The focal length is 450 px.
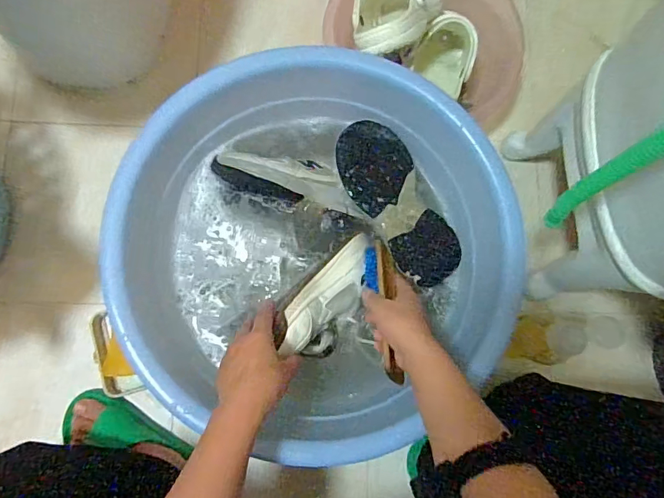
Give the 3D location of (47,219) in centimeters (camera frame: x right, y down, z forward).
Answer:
(-49.7, -5.2, 79.2)

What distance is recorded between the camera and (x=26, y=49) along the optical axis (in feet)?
2.319

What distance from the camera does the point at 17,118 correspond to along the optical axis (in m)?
0.748

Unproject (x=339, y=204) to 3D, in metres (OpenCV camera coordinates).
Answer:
(0.012, -0.065, 0.664)

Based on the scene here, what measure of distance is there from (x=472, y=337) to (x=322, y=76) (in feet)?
1.316

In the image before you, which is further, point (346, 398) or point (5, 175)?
point (5, 175)

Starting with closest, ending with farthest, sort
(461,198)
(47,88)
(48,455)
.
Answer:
1. (48,455)
2. (461,198)
3. (47,88)

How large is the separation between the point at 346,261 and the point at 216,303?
192mm

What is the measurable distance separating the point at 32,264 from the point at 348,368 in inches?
22.99

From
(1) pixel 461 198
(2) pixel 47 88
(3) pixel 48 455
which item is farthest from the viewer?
(2) pixel 47 88

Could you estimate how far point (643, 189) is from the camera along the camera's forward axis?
0.458 m

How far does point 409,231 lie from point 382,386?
0.714 ft

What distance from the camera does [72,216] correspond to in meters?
0.814

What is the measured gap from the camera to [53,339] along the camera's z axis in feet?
2.327

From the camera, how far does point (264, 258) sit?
0.650 m

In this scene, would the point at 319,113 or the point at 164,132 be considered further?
the point at 319,113

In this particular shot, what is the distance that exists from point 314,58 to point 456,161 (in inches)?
9.26

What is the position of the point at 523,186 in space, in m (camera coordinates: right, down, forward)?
(0.340, -0.110, 0.806)

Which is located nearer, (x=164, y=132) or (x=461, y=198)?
(x=164, y=132)

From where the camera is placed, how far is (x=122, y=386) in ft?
2.245

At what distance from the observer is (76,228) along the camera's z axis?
820 millimetres

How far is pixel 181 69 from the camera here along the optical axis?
81.6 centimetres

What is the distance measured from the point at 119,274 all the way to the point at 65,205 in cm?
36.5
